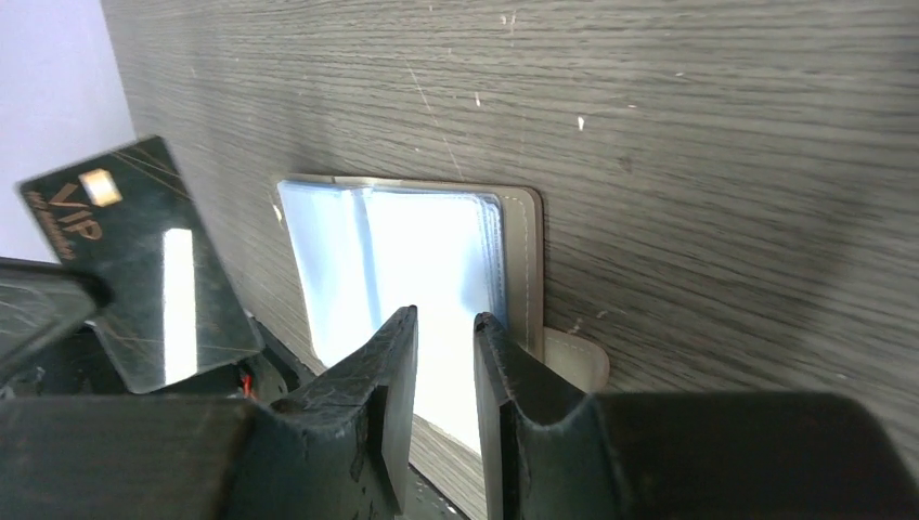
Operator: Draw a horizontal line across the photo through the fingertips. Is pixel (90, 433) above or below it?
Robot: below
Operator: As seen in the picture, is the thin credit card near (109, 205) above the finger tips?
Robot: yes
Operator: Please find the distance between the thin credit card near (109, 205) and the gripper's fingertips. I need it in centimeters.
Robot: 12.7
